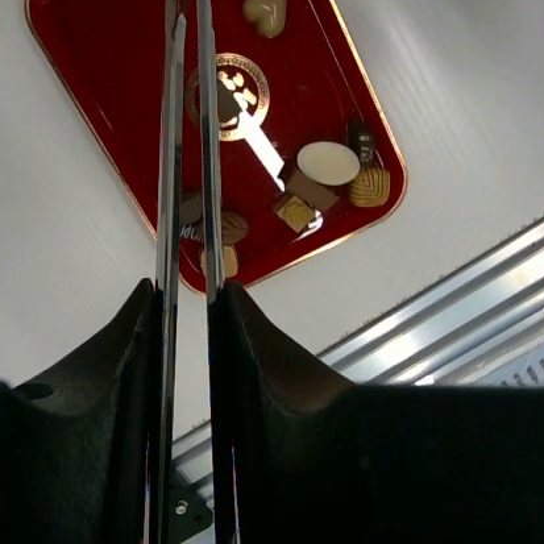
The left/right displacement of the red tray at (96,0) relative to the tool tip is 6.0 cm to the left.
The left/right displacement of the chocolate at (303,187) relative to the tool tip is 7.1 cm to the right.
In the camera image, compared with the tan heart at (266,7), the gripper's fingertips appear lower.
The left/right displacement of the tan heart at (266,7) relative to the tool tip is 4.5 cm to the right.
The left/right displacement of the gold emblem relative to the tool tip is 3.0 cm to the right.
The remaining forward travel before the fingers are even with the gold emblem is 20.8 cm.
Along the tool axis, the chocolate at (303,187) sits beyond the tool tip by 15.5 cm.
